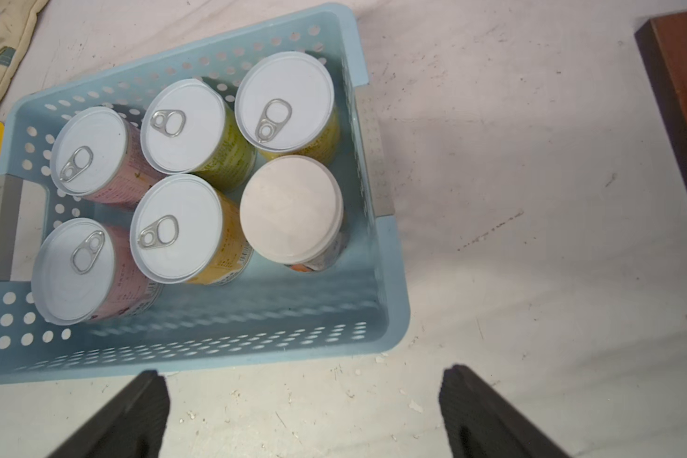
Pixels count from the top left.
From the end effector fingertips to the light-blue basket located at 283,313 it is 17 centimeters.
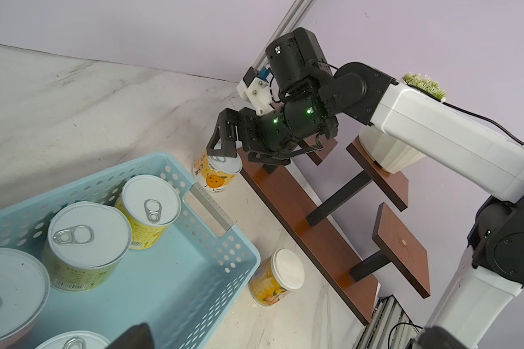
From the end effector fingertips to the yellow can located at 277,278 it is 35 centimeters.
